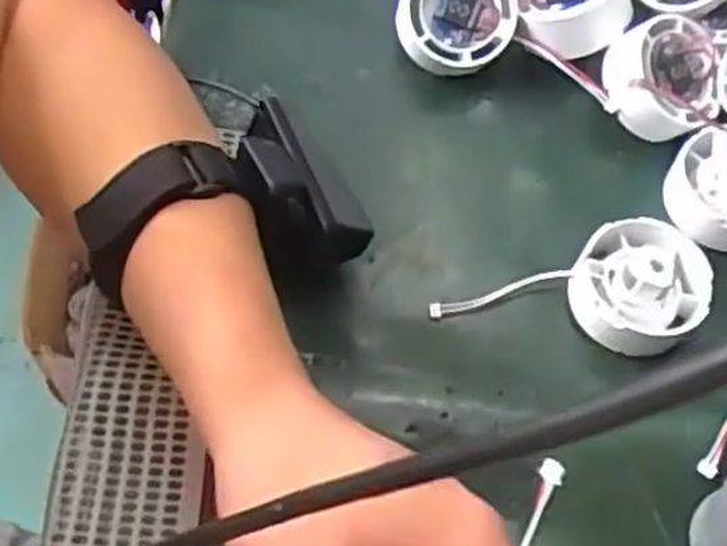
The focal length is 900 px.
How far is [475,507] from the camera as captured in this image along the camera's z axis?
25.9 centimetres

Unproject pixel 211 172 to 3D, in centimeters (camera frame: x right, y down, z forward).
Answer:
(-5.5, -3.6, 32.6)

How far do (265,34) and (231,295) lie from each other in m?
0.196

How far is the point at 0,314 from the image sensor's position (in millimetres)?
1180

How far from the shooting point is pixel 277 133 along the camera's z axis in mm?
362

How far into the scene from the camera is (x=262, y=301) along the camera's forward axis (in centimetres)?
30.2

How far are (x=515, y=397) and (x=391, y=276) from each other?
7.6cm

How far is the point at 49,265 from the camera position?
93.0 cm

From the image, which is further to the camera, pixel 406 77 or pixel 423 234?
pixel 406 77

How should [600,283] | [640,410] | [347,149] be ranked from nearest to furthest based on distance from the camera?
[640,410] → [600,283] → [347,149]

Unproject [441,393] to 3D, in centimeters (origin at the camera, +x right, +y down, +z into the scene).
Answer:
(3.1, 4.8, 36.2)

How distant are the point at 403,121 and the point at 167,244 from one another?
0.530ft

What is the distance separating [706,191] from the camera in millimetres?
401

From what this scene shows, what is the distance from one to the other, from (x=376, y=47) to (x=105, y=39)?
5.45 inches

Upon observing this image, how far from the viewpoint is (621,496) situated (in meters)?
0.349

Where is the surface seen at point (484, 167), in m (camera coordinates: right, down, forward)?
(0.057, -0.049, 0.418)

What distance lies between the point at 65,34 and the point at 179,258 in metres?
0.123

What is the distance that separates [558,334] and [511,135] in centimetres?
10.3

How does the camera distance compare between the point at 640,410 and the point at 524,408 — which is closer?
the point at 640,410

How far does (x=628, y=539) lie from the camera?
34.1 cm

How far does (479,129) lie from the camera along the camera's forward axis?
0.430 meters

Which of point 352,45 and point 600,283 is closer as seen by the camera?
point 600,283

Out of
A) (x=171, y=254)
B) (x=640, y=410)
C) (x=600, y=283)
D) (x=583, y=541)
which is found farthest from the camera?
(x=600, y=283)
